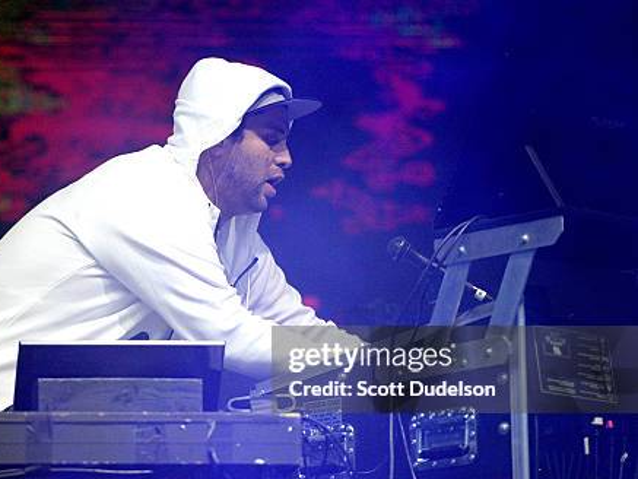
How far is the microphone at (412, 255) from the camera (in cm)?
665.6
